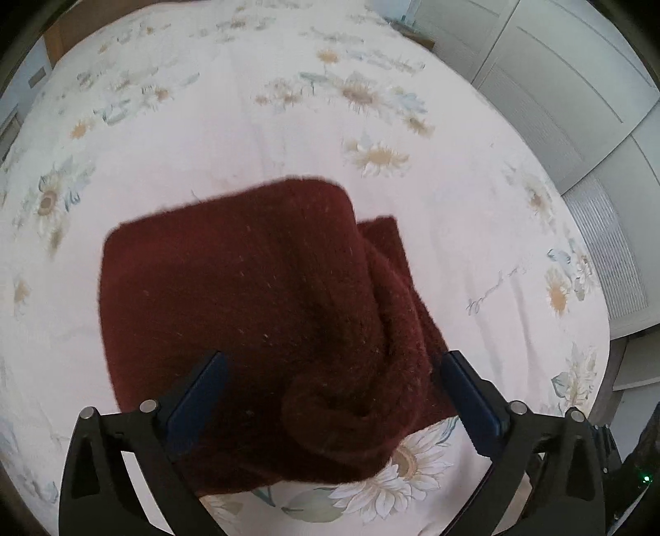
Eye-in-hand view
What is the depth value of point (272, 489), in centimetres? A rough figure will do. Around 16 centimetres.
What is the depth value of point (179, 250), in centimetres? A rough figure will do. Around 15 centimetres.
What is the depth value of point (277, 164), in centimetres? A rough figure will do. Around 27 centimetres.
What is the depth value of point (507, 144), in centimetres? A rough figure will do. Around 40 centimetres.
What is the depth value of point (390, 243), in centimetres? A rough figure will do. Around 22 centimetres.
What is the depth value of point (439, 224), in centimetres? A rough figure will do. Around 27 centimetres.
